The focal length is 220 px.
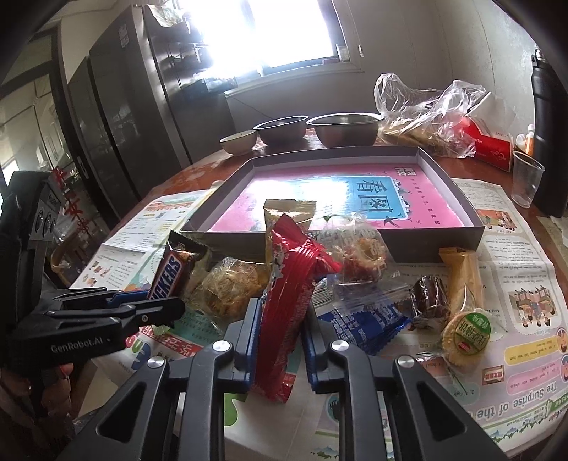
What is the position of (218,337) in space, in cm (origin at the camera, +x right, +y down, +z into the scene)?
(-5.1, 7.1, 15.8)

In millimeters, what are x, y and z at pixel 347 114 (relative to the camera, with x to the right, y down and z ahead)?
(162, -330, 447)

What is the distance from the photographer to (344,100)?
3.544 ft

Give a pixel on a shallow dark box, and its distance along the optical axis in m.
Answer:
[444, 241], 0.140 m

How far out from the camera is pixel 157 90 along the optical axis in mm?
681

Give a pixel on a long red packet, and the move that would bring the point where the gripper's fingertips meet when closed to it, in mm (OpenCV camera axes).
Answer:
(288, 301), offset (2, -13, -38)

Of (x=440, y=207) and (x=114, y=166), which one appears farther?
(x=114, y=166)

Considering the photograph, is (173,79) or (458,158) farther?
(173,79)

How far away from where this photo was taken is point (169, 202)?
43.0 centimetres

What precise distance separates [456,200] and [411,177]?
99 millimetres

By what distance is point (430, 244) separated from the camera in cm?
14.6

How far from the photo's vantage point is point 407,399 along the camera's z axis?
46 mm

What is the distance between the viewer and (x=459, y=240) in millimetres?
135

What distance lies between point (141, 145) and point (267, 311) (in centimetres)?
121.7

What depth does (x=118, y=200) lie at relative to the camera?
1196 millimetres

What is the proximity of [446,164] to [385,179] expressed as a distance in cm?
18.0

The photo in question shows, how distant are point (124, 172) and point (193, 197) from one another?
106.1 centimetres

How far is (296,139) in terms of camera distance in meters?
0.557
